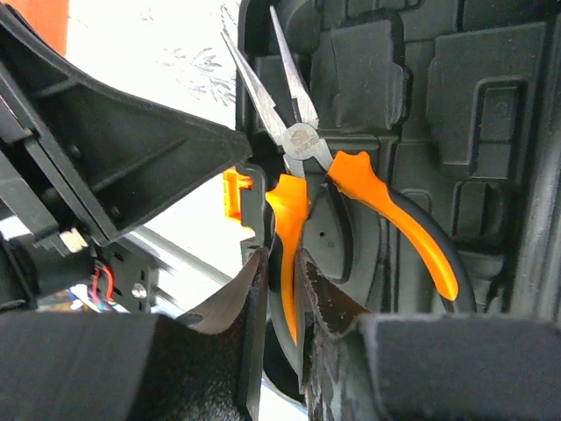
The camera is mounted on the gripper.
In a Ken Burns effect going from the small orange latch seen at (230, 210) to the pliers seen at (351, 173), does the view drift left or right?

Right

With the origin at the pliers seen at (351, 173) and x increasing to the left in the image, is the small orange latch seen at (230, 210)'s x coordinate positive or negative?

Positive

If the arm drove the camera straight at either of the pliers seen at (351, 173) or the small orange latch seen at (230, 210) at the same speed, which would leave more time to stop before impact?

The small orange latch

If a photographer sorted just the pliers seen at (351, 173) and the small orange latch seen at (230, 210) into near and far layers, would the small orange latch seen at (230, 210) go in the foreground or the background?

The background

